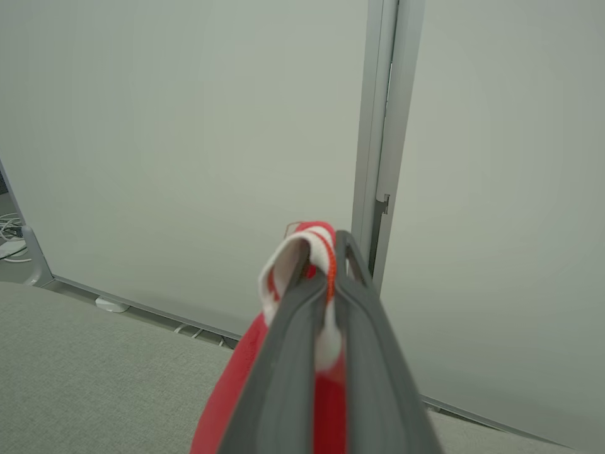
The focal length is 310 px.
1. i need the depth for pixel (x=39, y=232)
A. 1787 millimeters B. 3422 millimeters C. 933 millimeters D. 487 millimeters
C.
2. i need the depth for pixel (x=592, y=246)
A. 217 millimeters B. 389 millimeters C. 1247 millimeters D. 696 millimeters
B.
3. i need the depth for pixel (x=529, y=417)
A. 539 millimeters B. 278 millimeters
A.
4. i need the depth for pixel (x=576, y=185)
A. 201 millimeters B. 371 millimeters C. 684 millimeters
B.
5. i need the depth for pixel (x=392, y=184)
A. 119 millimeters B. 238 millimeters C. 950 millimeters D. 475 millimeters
D.
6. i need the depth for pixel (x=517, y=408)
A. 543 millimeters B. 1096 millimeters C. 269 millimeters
A.
